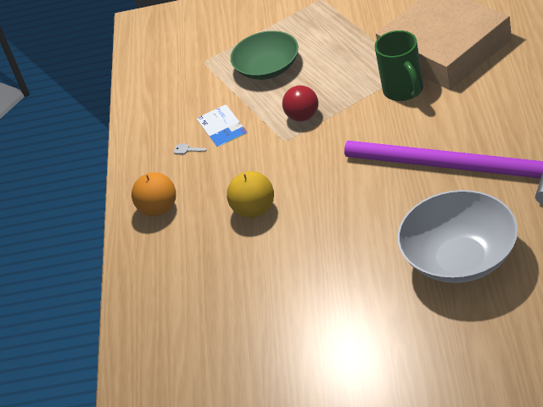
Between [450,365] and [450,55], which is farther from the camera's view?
[450,55]

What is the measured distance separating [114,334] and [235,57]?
0.572 m

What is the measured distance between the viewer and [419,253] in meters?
1.787

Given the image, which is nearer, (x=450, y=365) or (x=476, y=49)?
(x=450, y=365)

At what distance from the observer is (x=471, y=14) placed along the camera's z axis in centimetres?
207.8

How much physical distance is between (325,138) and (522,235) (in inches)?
14.60

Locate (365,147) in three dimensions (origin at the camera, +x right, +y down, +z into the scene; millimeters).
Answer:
(139, -83, 1943)

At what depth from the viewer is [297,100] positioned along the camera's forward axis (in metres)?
2.011

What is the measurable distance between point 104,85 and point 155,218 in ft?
5.380

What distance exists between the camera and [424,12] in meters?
2.107

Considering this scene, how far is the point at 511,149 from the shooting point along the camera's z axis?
1914 mm

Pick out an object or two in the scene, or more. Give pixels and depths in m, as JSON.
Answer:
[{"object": "key", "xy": [187, 148], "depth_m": 2.056}, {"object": "ball", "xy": [300, 103], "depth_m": 2.010}]

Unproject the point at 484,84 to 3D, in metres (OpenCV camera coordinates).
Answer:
(0.330, -0.185, 2.028)

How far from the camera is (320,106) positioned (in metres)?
2.069

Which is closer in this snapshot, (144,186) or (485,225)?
(485,225)

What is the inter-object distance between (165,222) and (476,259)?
0.474m

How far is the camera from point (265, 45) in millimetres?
2187

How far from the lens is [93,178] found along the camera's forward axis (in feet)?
10.749
